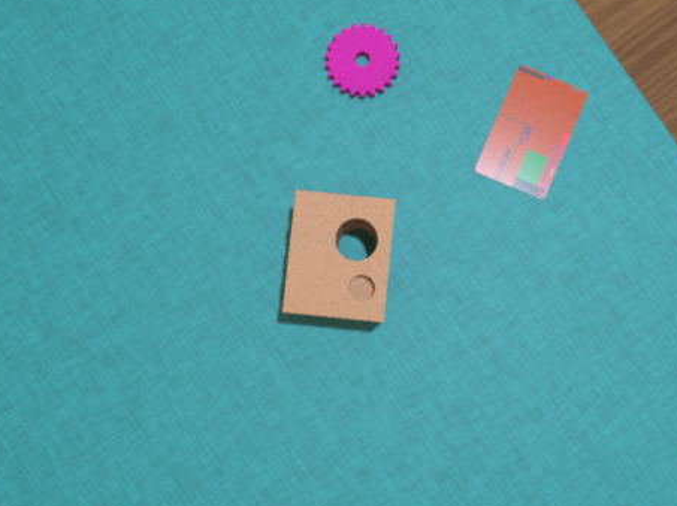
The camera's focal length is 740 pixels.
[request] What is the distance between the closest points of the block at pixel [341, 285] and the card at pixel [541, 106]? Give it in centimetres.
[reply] 7 centimeters
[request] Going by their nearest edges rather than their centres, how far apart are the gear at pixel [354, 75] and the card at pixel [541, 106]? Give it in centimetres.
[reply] 8 centimeters
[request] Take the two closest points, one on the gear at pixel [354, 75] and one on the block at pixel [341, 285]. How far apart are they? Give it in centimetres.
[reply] 8 centimeters
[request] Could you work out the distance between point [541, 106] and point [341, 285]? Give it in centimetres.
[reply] 20 centimeters
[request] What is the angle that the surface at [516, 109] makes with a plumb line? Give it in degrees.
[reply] 90 deg
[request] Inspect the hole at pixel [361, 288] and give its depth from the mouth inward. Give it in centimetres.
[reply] 1 centimeter
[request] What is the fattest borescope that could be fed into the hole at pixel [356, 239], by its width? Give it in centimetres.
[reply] 3 centimeters
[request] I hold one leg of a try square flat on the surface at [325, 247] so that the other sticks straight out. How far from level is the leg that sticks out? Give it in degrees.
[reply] 90 deg
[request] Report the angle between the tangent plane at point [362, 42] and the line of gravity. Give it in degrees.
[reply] 90 deg
